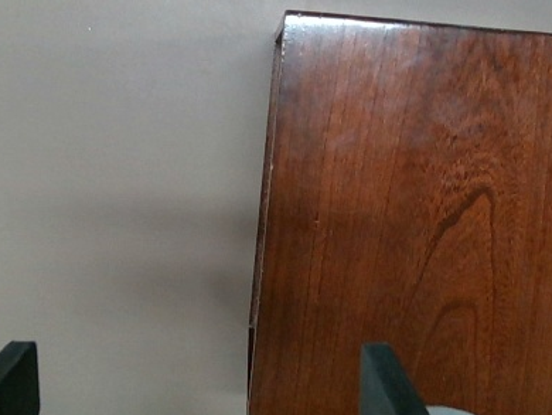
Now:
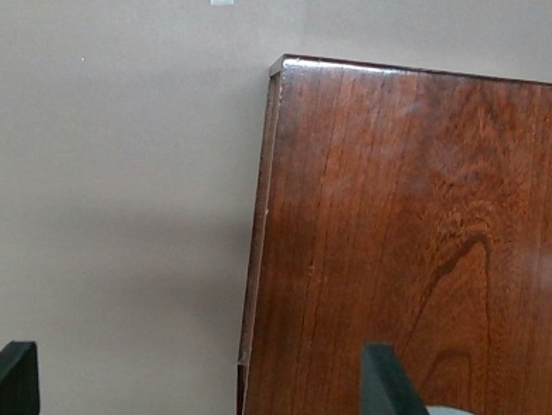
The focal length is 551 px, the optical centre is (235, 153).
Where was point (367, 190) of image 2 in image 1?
[370, 144]
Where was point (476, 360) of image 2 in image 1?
[481, 311]
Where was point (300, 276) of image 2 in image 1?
[306, 231]
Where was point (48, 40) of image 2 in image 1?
[55, 10]
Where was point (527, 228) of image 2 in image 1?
[531, 180]
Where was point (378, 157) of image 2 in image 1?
[381, 111]
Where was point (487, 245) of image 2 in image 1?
[491, 197]
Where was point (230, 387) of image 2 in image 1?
[241, 350]
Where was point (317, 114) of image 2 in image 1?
[320, 69]
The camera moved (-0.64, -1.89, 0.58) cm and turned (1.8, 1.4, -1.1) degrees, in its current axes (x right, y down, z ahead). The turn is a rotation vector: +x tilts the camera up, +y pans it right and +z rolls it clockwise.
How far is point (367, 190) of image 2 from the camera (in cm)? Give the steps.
Same point in image 1: (370, 144)
Lens distortion: small
Corrected for the turn = (370, 144) rotated by (-1.8, -1.4, 1.1) degrees = (356, 164)
Shift in y = 164 - 190 = -26 px
Pixels from centre = 164 - 153 = 11 px
Depth = (focal length * move down - pixels from centre * move ahead) / shift = (551 * (-1.89) - 11 * 0.58) / (-26) = (-1041.39 - 6.38) / (-26) = -1047.77 / (-26) = 40.3 cm
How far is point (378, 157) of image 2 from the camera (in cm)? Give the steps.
Same point in image 1: (381, 111)
Lens distortion: small
Corrected for the turn = (381, 111) rotated by (-1.8, -1.4, 1.1) degrees = (367, 131)
Shift in y = 131 - 157 = -26 px
Pixels from centre = 131 - 153 = -22 px
Depth = (focal length * move down - pixels from centre * move ahead) / shift = (551 * (-1.89) - (-22) * 0.58) / (-26) = (-1041.39 - (-12.76)) / (-26) = -1028.63 / (-26) = 39.6 cm
